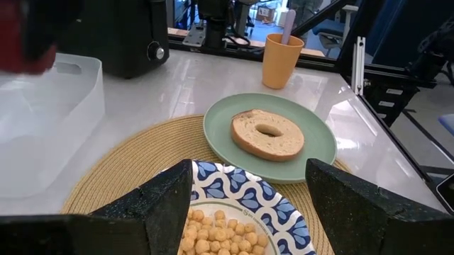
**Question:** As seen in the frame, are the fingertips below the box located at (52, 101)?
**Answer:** Yes

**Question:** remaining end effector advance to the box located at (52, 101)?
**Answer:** 26.8 centimeters

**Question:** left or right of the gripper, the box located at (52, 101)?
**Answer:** Left

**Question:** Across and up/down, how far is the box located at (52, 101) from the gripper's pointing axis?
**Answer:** Left by 30.1 centimeters / down by 2.9 centimeters

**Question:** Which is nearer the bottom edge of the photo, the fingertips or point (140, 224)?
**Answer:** Point (140, 224)

